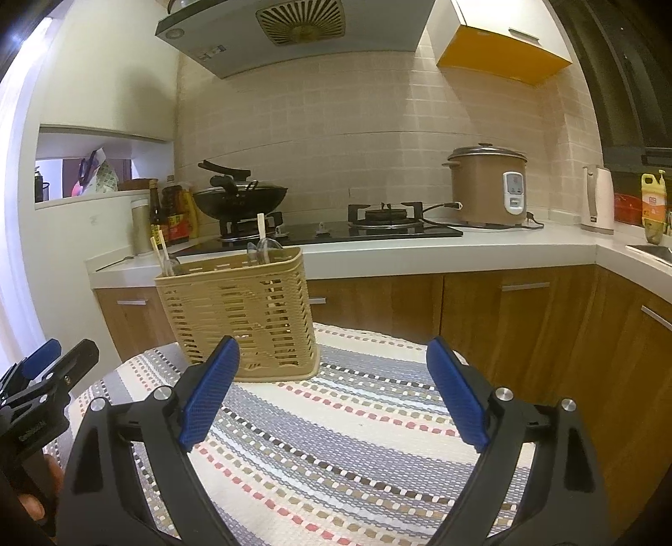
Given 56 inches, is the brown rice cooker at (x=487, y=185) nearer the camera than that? yep
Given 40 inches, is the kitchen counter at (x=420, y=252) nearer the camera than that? yep
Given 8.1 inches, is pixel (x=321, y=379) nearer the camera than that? nope
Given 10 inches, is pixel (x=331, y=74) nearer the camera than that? nope
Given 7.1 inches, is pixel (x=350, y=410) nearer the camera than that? nope
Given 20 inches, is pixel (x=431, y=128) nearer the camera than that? nope
